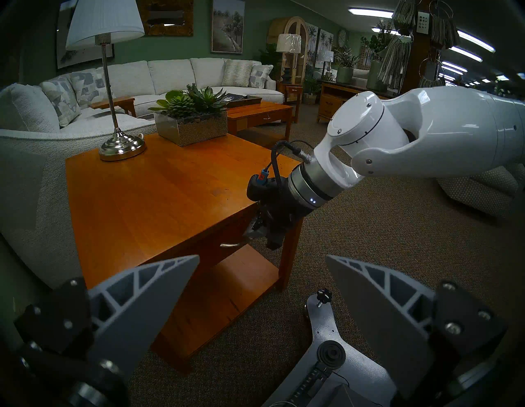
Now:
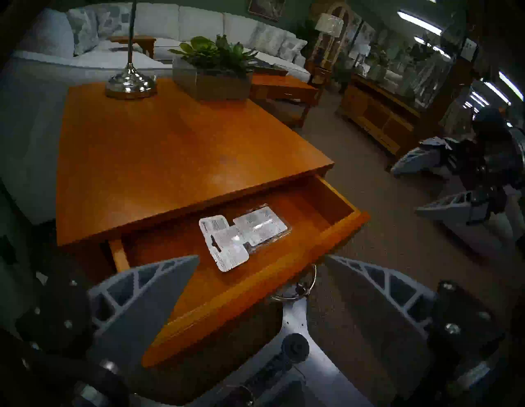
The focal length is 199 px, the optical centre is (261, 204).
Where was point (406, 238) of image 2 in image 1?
[416, 221]
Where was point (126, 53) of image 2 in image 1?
[109, 117]
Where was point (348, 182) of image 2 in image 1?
hidden
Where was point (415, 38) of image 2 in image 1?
[372, 29]
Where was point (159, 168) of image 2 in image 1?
[162, 211]
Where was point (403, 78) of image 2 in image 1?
[370, 72]
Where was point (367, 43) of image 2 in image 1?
[329, 49]
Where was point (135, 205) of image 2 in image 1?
[147, 246]
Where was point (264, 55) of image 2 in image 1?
[236, 88]
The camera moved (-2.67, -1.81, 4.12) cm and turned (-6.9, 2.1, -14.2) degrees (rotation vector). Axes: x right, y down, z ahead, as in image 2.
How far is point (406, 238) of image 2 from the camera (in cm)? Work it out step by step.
Match in image 1: (416, 221)
Lens distortion: too large to triangulate
Depth by eye ≈ 138.7 cm
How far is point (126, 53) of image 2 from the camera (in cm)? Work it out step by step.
Match in image 1: (109, 117)
Lens distortion: too large to triangulate
Depth by eye ≈ 121.6 cm
